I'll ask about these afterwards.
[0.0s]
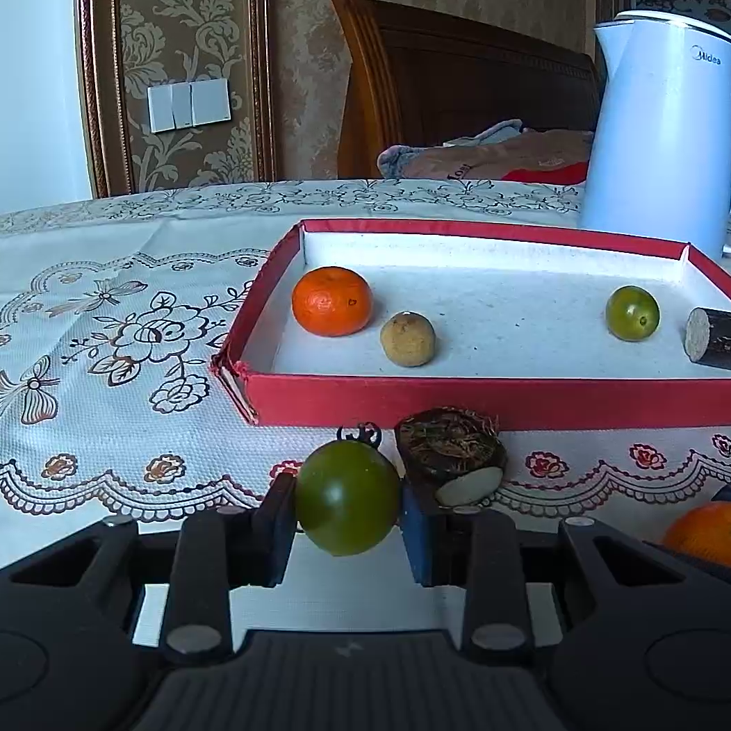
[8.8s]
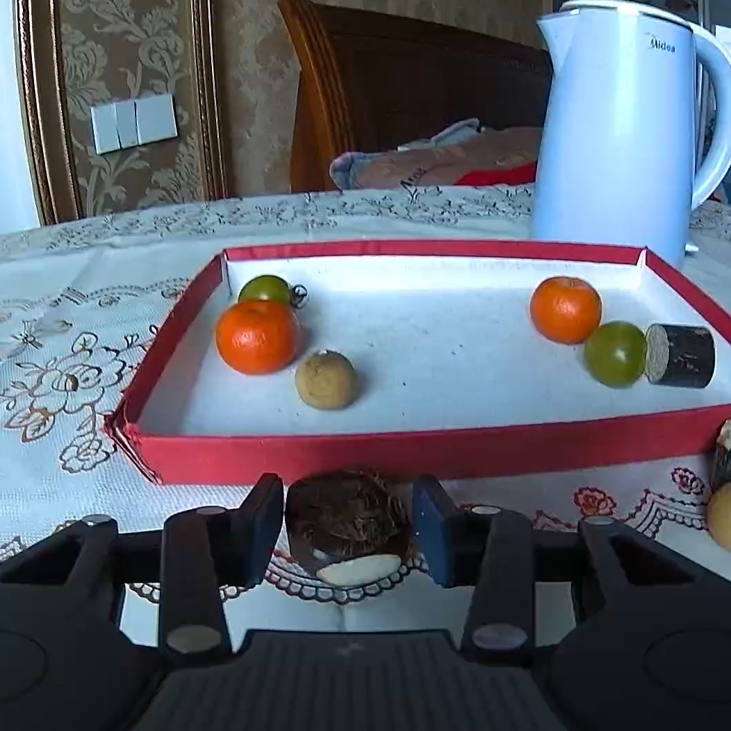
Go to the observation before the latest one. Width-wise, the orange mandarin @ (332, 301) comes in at 4.5cm.
